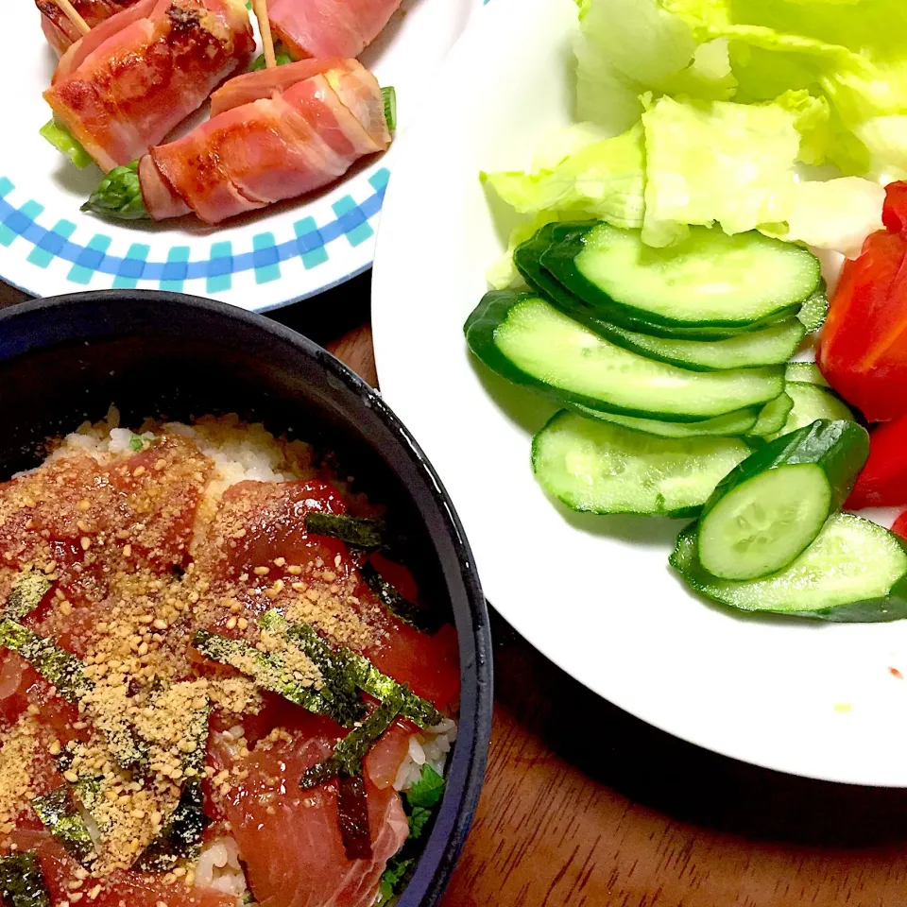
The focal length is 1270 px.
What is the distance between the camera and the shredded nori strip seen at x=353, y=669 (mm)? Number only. 257
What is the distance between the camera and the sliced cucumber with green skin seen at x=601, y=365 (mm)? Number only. 287
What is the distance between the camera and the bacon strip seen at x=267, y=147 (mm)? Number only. 354
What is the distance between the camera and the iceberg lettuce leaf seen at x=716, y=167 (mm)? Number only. 291
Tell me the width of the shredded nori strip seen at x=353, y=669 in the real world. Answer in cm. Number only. 0.6
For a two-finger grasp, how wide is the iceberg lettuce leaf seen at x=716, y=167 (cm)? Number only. 3.7
